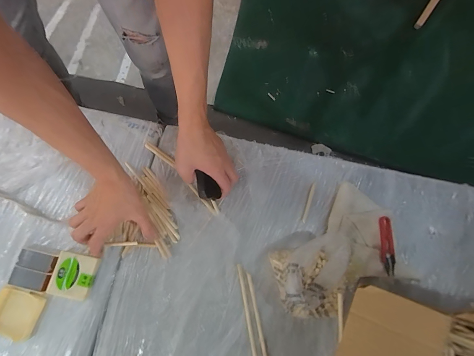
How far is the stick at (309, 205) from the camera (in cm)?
53.5
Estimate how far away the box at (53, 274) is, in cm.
48.5
